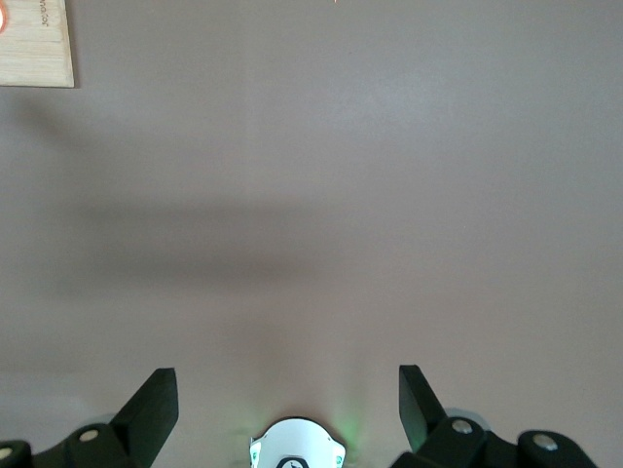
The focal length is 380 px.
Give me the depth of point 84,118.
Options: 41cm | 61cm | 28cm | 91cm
61cm

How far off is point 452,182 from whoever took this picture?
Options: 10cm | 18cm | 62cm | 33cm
62cm

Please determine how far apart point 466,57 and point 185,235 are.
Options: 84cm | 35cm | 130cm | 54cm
54cm

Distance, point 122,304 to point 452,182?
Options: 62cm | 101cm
62cm

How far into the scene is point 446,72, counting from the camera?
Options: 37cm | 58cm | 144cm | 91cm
58cm

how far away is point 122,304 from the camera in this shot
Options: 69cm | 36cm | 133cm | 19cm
69cm

